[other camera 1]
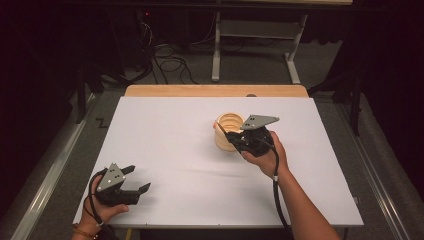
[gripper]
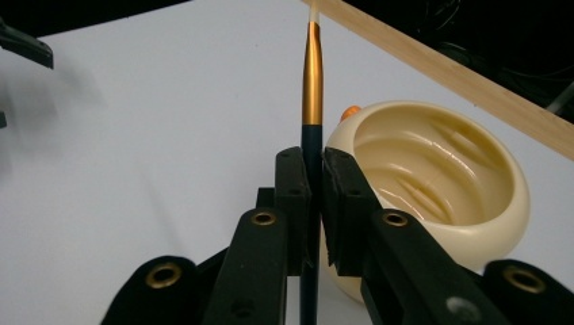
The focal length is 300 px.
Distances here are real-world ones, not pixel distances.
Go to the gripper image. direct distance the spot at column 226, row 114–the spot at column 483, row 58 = 181.0 centimetres
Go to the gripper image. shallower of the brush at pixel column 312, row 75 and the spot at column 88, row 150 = the brush at pixel column 312, row 75
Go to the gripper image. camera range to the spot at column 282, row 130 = 29.5 centimetres
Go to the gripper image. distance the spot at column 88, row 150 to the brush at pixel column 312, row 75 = 25.6 centimetres
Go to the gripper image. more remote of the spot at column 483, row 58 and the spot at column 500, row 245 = the spot at column 483, row 58
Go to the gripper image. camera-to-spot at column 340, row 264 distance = 7.9 centimetres
